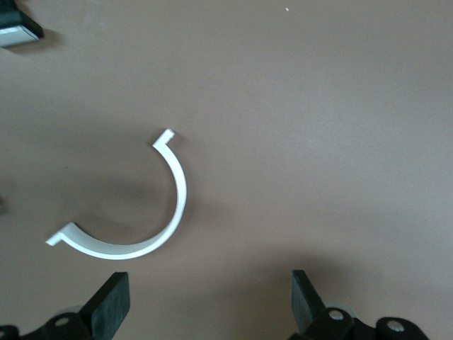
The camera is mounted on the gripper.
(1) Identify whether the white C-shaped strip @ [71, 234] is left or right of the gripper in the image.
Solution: Left
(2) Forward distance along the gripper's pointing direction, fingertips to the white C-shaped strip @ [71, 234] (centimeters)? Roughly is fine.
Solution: 16 centimeters
